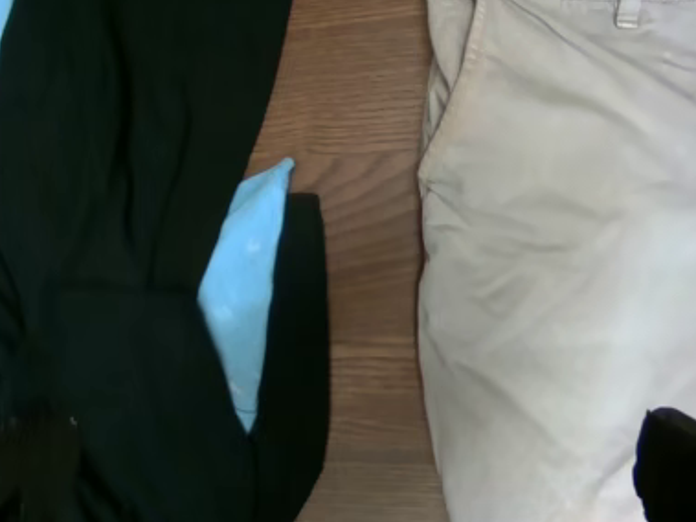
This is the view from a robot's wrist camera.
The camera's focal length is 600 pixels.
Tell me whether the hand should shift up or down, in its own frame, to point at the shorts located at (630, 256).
down
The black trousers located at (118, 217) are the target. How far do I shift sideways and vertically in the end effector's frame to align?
left: 15.7 centimeters; down: 10.0 centimeters
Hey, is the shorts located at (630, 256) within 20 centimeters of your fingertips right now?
no
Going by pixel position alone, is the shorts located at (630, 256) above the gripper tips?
yes
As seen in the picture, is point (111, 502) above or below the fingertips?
below
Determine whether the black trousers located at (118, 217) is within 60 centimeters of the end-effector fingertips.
yes
